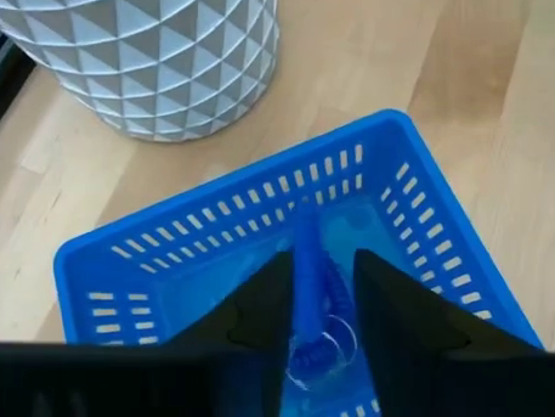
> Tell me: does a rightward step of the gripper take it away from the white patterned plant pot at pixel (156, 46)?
Yes
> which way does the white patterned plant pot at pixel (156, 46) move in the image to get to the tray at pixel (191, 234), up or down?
Down
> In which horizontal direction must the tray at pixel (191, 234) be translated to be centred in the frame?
Right
